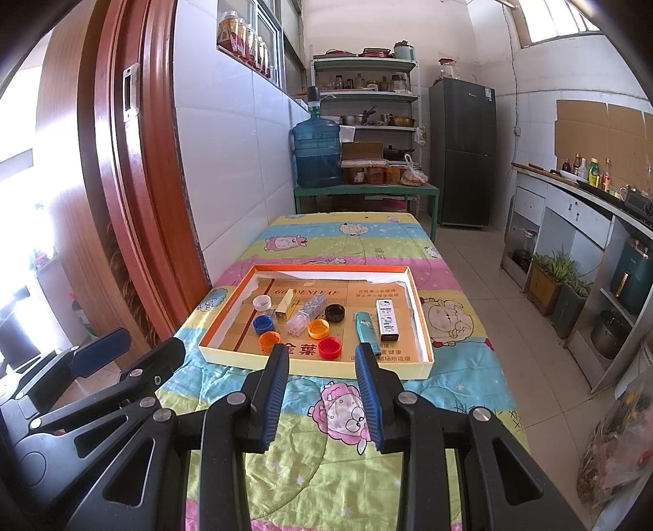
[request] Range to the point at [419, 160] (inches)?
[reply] 80.5 in
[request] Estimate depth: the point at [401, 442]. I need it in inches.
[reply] 2.5 in
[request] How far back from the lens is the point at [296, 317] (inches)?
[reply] 14.3 in
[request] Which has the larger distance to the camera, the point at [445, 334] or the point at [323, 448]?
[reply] The point at [445, 334]
